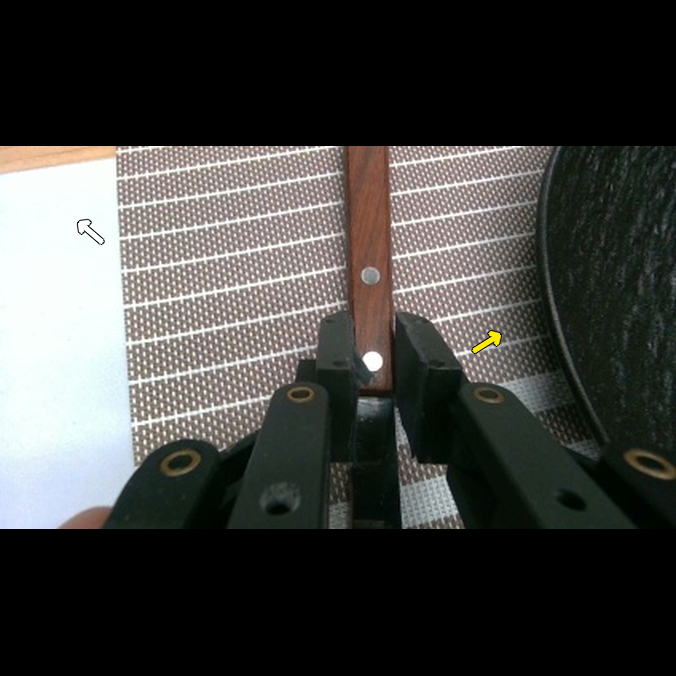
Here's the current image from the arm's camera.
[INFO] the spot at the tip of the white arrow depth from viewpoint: 124 mm
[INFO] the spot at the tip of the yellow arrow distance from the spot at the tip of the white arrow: 152 mm
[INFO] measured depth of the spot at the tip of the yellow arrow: 116 mm
